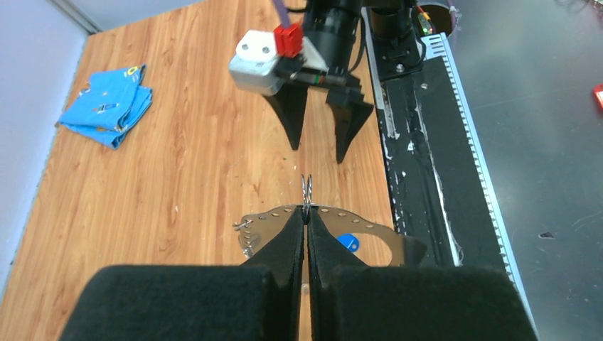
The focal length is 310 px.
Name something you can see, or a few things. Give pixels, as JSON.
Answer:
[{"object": "perforated band", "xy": [359, 218]}]

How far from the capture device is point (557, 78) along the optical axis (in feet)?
1.41

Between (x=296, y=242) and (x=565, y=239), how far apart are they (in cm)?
40.6

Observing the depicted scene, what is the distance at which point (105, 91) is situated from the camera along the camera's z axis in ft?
2.23

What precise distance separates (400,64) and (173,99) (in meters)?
0.45

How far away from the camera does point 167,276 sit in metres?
0.03

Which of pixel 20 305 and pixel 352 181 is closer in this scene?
pixel 352 181

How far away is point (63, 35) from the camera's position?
2.540ft

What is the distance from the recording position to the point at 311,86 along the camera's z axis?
0.28m

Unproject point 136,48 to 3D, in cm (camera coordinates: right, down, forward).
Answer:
(-41.1, -30.1, 73.2)

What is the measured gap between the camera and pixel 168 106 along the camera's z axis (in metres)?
0.63

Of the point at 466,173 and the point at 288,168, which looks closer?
the point at 466,173

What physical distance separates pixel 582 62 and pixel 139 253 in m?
0.74

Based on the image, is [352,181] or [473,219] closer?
[473,219]

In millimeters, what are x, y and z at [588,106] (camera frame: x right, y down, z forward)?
(376, -89, 405)

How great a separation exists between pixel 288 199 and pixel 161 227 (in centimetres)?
23.0

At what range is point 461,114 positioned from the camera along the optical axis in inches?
17.70

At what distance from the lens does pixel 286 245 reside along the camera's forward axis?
97mm
